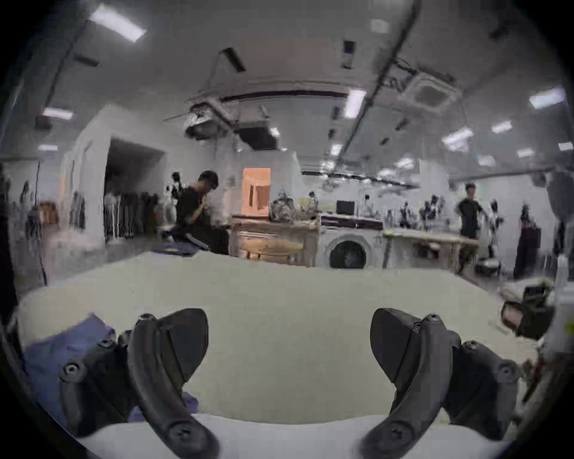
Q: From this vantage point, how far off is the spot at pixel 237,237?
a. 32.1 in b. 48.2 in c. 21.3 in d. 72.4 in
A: d
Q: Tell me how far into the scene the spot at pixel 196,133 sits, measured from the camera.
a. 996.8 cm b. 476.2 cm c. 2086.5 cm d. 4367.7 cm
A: b
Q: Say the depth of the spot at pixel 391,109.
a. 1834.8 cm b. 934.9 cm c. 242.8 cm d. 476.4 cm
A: d
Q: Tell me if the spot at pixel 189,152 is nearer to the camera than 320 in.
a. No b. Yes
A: b
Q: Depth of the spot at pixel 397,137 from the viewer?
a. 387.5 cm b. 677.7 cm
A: b
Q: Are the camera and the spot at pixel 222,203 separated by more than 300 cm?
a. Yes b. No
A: a
